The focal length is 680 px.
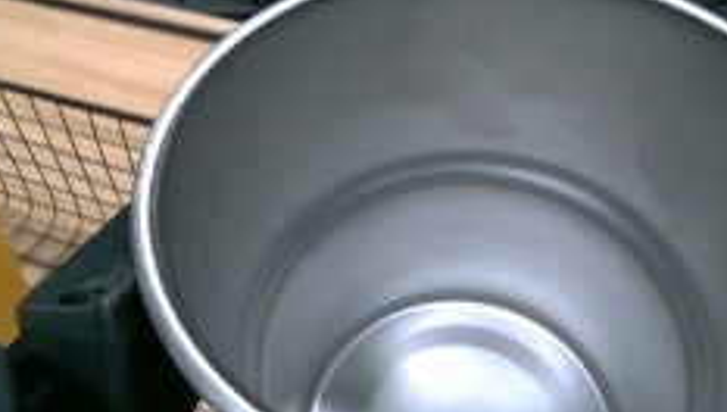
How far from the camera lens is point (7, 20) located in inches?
16.97

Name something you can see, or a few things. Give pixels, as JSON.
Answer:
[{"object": "steel cup", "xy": [510, 254]}]

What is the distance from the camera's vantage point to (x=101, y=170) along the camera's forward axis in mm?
338

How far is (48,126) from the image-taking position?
0.36 meters

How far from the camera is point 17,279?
0.735 feet

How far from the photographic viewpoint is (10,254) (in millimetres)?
221

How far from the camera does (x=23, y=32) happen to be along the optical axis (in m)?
0.42

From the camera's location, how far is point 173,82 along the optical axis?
15.12 inches
